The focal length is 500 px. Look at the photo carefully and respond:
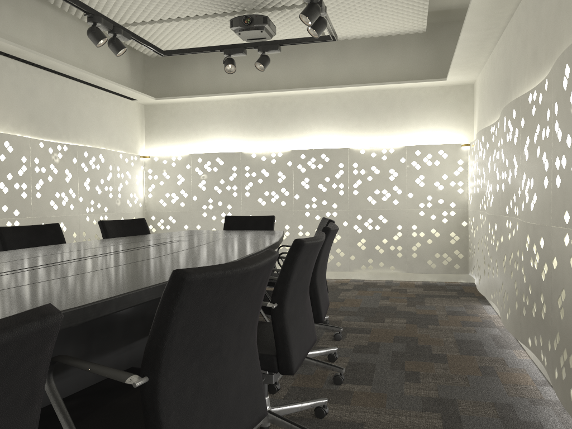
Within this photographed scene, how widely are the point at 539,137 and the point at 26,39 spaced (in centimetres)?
393

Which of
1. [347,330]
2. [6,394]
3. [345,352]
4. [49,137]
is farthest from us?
[49,137]

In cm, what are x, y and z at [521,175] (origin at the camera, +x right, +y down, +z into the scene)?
(123, -20, 259)

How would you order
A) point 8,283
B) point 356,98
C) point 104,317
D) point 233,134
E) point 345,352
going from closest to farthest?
point 8,283
point 104,317
point 345,352
point 356,98
point 233,134

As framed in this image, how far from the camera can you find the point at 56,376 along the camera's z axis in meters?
1.39

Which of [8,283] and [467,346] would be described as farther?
[467,346]

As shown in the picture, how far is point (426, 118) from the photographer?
513 centimetres

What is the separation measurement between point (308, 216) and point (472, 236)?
1671 mm

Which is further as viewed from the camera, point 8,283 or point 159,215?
point 159,215

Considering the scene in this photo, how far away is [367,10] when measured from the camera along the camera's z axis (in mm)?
4242

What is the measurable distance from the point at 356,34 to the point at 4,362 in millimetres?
4860

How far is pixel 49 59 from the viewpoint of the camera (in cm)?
397

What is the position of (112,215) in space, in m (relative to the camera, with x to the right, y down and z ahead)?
(-1.81, 0.01, 5.17)

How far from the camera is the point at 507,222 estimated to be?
10.9ft

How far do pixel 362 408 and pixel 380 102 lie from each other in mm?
3801

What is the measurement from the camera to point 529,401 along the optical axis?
213cm

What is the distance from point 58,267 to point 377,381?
1.53 m

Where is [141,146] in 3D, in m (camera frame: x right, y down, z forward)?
(-1.70, -0.81, 5.84)

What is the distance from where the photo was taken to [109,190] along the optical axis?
5121 mm

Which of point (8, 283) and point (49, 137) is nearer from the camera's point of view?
point (8, 283)

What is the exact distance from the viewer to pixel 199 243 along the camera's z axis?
258cm

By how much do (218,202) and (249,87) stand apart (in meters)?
1.34

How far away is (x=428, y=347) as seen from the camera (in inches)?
114
